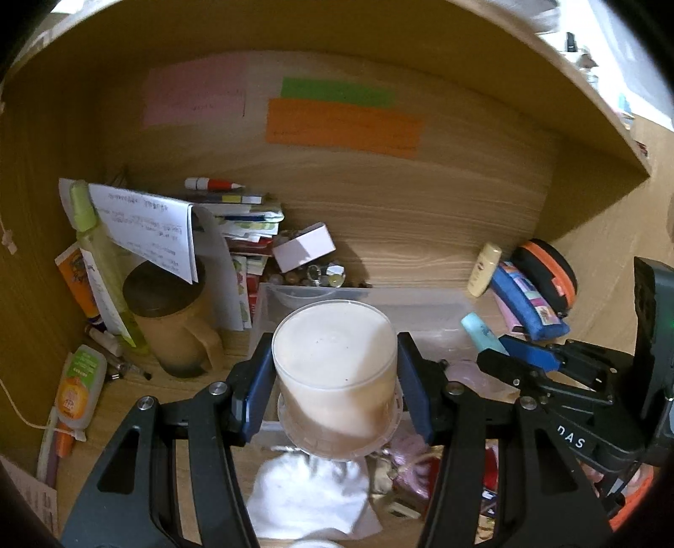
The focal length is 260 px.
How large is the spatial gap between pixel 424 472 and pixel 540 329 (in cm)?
28.1

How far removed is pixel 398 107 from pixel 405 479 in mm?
411

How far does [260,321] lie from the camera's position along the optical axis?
237mm

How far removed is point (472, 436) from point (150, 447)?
87 mm

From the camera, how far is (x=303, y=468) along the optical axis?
13.6 cm

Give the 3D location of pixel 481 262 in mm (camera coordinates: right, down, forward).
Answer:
(255, -18, 406)

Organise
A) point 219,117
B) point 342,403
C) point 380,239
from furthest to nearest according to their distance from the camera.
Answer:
point 380,239 → point 219,117 → point 342,403

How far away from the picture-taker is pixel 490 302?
424 mm

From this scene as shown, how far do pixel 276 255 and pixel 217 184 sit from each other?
12.4 centimetres

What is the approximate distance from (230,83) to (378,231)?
30.2 centimetres

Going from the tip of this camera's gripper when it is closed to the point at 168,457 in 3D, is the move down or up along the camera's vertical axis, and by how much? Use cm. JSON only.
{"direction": "down", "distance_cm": 2.2}

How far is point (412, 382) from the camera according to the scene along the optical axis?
8.8 centimetres

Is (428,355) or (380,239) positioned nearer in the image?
(428,355)

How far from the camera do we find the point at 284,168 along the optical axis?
1.042 feet

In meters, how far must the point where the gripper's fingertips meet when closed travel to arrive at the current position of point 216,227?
0.142

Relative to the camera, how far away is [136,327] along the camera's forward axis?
22.6cm

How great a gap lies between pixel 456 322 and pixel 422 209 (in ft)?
0.583

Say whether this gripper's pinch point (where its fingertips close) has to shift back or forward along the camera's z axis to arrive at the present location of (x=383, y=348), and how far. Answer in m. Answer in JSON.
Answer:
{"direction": "back", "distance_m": 0.028}

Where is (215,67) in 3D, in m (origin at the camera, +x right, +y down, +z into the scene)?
(-0.151, -0.256, 0.220)

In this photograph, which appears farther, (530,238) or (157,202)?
(530,238)

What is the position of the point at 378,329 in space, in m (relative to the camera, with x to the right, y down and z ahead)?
(0.018, 0.024, 0.111)

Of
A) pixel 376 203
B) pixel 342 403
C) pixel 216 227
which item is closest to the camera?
pixel 342 403

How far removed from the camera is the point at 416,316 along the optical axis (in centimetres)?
33.2

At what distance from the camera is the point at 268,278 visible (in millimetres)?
315

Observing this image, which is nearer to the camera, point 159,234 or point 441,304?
point 159,234

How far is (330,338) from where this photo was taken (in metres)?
0.107

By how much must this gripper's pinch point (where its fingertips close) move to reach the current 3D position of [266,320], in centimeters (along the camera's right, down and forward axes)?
(-7.6, 1.6, 14.0)
